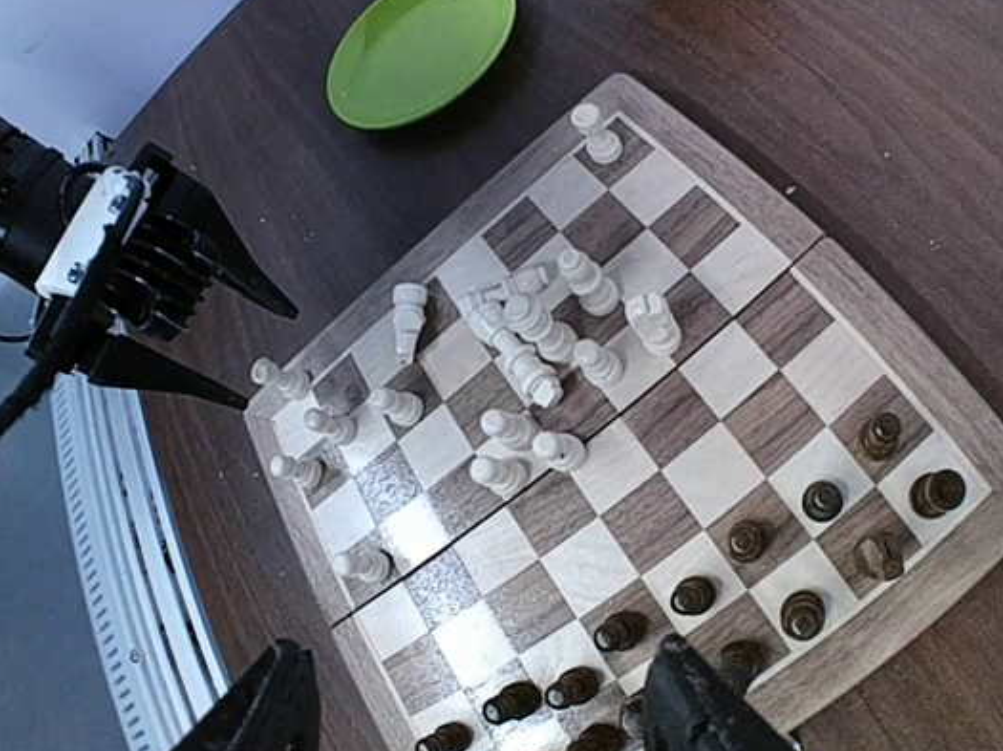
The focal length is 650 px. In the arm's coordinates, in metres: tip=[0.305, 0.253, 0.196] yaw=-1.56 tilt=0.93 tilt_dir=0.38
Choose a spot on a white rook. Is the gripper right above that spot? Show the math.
White rook: pixel (293, 381)
Where the gripper would land: (674, 619)
Error right in the image ≈ -0.180 m
Error up in the image ≈ 0.127 m
Image right, in the arm's axes = (cos(yaw), sin(yaw)) = (cos(-1.56), sin(-1.56)) = (0.011, -1.000)
Image up, in the arm's axes = (-sin(yaw), cos(yaw)) = (1.000, 0.011)
Move = error right · image right + error up · image up = -0.180 · (0.011, -1.000) + 0.127 · (1.000, 0.011) = (0.125, 0.181) m
New position = tip + move = (0.305, 0.253) + (0.125, 0.181) = (0.430, 0.434) m
Distance to move = √(0.125² + 0.181²) = 0.220 m
Lined up (within 0.02 m)? 0.220 ≥ 0.02, so no
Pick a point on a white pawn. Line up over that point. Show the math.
White pawn: pixel (400, 406)
Where the gripper would land: (674, 619)
Error right in the image ≈ -0.111 m
Error up in the image ≈ 0.103 m
Image right, in the arm's axes = (cos(yaw), sin(yaw)) = (cos(-1.56), sin(-1.56)) = (0.011, -1.000)
Image up, in the arm's axes = (-sin(yaw), cos(yaw)) = (1.000, 0.011)
Move = error right · image right + error up · image up = -0.111 · (0.011, -1.000) + 0.103 · (1.000, 0.011) = (0.102, 0.112) m
New position = tip + move = (0.305, 0.253) + (0.102, 0.112) = (0.407, 0.365) m
Distance to move = √(0.102² + 0.112²) = 0.151 m
Lined up to begin with (within 0.02 m)? 0.151 ≥ 0.02, so no
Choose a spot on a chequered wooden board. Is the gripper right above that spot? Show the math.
Chequered wooden board: pixel (713, 434)
Where the gripper would land: (674, 619)
Error right in the image ≈ 0.027 m
Error up in the image ≈ 0.070 m
Image right, in the arm's axes = (cos(yaw), sin(yaw)) = (cos(-1.56), sin(-1.56)) = (0.011, -1.000)
Image up, in the arm's axes = (-sin(yaw), cos(yaw)) = (1.000, 0.011)
Move = error right · image right + error up · image up = 0.027 · (0.011, -1.000) + 0.070 · (1.000, 0.011) = (0.070, -0.026) m
New position = tip + move = (0.305, 0.253) + (0.070, -0.026) = (0.375, 0.227) m
Distance to move = √(0.070² + (-0.026)²) = 0.075 m
Lined up (within 0.02 m)? 0.075 ≥ 0.02, so no
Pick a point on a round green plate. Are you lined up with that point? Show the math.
Round green plate: pixel (421, 46)
Where the gripper would land: (674, 619)
Error right in the image ≈ -0.115 m
Error up in the image ≈ 0.367 m
Image right, in the arm's axes = (cos(yaw), sin(yaw)) = (cos(-1.56), sin(-1.56)) = (0.011, -1.000)
Image up, in the arm's axes = (-sin(yaw), cos(yaw)) = (1.000, 0.011)
Move = error right · image right + error up · image up = -0.115 · (0.011, -1.000) + 0.367 · (1.000, 0.011) = (0.366, 0.119) m
New position = tip + move = (0.305, 0.253) + (0.366, 0.119) = (0.671, 0.372) m
Distance to move = √(0.366² + 0.119²) = 0.385 m
Lined up (within 0.02 m)? 0.385 ≥ 0.02, so no
